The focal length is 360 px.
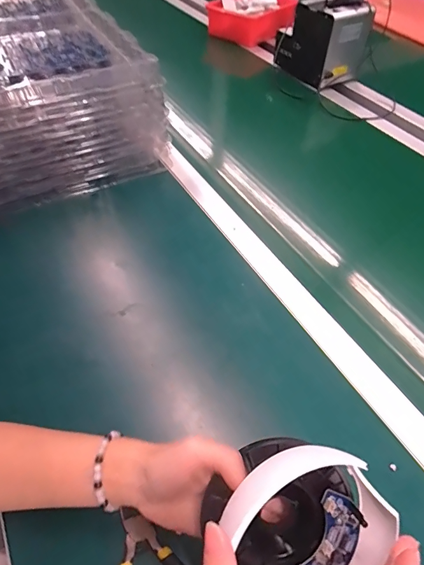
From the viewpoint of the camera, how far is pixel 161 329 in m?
0.428

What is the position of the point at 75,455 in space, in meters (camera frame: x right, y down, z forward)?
(-0.101, 0.128, 0.268)

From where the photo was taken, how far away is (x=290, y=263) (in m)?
0.516

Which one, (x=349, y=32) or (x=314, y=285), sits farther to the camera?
(x=349, y=32)

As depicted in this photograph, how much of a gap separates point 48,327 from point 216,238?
0.270 metres

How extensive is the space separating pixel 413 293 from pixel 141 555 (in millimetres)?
1035

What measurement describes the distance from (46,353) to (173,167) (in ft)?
1.282

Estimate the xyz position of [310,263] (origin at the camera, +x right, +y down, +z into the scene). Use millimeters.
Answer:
(140, -27, 515)

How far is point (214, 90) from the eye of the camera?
1430 millimetres

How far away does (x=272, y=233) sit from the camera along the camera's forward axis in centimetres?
54.2

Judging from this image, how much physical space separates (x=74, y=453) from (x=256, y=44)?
1.221m

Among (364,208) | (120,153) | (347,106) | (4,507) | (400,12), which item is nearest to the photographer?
(4,507)

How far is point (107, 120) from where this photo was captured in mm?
533

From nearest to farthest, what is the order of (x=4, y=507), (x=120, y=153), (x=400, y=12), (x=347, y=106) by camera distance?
(x=4, y=507) → (x=120, y=153) → (x=347, y=106) → (x=400, y=12)

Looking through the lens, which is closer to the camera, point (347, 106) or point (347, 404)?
point (347, 404)

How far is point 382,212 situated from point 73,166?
82.9 centimetres

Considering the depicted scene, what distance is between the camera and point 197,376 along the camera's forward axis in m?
0.397

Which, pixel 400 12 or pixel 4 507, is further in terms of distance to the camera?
pixel 400 12

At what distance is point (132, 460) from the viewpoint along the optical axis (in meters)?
0.256

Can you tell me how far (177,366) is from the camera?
40.1cm

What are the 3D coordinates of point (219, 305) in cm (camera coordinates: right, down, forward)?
(0.9, 3.0, 46.1)

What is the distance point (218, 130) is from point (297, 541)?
1.509 metres

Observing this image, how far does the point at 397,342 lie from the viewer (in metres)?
0.438
